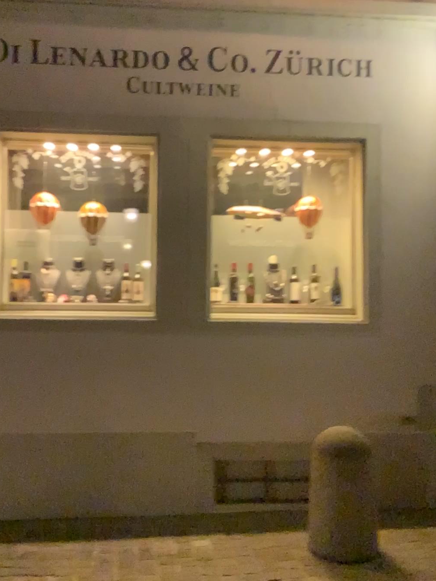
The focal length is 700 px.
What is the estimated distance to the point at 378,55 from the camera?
4.80 meters

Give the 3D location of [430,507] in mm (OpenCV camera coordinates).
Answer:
(1393, 1425, 4736)

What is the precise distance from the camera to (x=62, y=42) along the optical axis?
14.9ft

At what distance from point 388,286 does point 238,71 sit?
1778 mm

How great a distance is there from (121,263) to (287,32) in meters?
1.96

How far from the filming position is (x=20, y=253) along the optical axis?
481 centimetres

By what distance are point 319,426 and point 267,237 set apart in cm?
131

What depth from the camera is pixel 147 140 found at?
15.4 ft

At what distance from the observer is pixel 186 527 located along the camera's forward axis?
4310mm

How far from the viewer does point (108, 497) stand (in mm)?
4565

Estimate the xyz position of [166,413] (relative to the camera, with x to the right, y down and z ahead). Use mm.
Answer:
(-335, 805, 4609)

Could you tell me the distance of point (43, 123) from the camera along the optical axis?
457 centimetres

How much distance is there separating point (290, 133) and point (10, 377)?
2473 millimetres

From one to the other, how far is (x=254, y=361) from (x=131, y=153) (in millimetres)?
1652

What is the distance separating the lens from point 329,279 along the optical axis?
16.1 feet

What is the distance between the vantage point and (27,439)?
4.49m

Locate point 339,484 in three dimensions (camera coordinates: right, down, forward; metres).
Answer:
(0.65, 1.05, 3.85)

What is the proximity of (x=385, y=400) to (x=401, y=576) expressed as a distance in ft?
4.38
